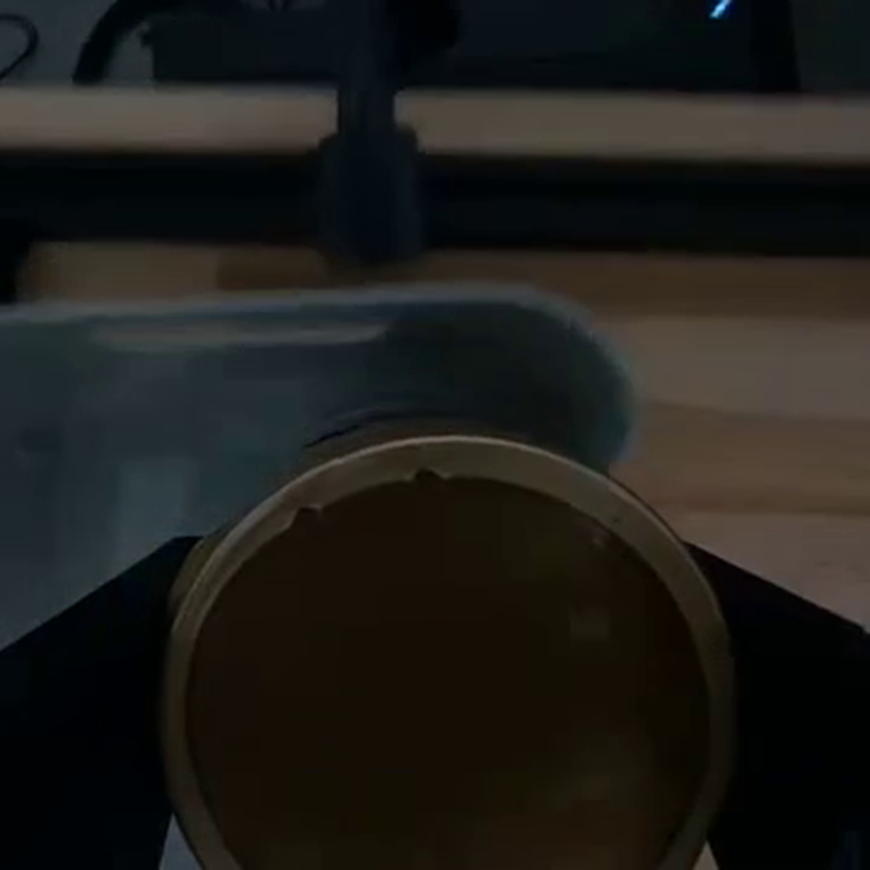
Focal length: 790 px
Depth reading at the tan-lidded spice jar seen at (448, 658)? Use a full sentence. From the viewpoint of this photo, the tan-lidded spice jar seen at (448, 658) is 82 millimetres away.
